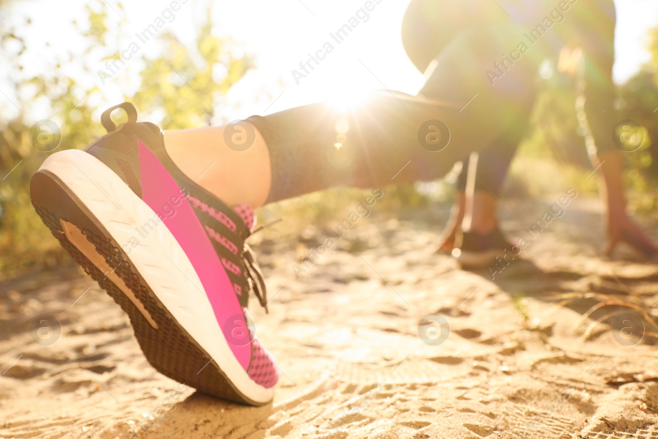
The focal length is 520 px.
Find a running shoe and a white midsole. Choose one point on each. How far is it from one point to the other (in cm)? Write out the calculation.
Running shoe: at (163, 256), depth ≈ 38.6 cm
White midsole: at (152, 257), depth ≈ 38.1 cm
Gap in the image plane ≈ 0.6 cm
Depth gap = 38.6 - 38.1 = 0.5 cm
Total distance = √(gap in the image plane² + depth gap²) = √(0.6² + 0.5²) = 0.8 cm
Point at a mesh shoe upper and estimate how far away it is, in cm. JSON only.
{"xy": [206, 209], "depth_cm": 41.7}
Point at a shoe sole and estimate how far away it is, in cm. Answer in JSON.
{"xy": [140, 273], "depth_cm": 37.2}
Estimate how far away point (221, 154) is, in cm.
41.8
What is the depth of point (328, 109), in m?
0.455
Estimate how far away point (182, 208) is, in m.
0.406
